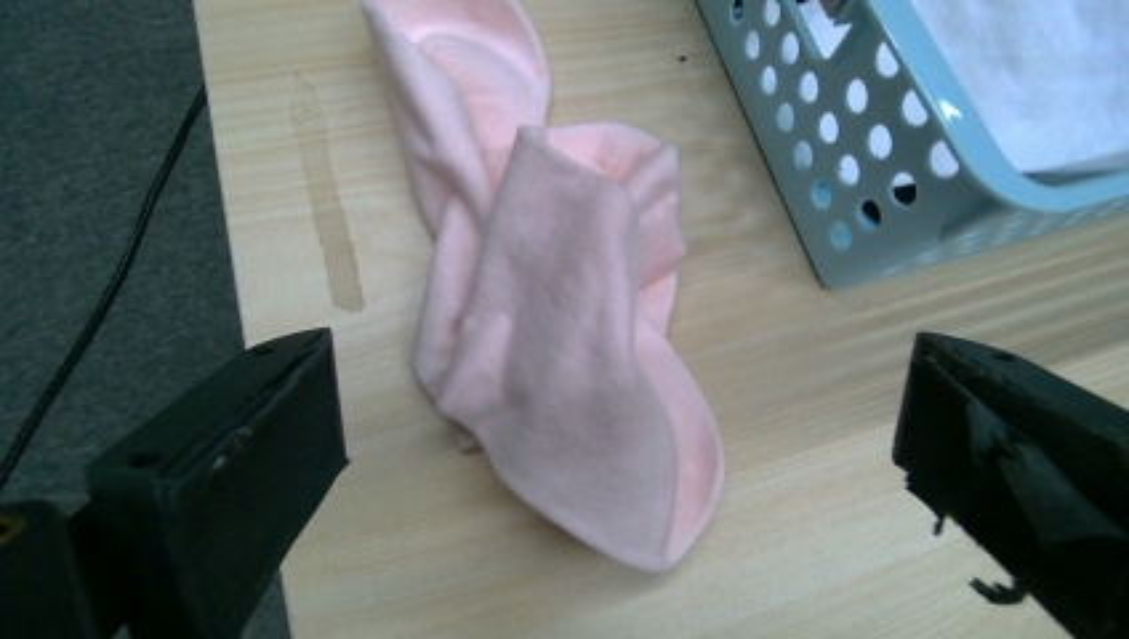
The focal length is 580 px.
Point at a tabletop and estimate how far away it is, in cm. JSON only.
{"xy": [824, 440], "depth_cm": 19.1}
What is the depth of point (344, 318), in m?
0.182
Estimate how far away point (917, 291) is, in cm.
21.1
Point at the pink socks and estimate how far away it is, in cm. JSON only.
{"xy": [565, 331], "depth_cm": 16.0}
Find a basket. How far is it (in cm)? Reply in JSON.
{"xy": [853, 187], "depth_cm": 17.3}
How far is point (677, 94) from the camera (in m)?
0.221
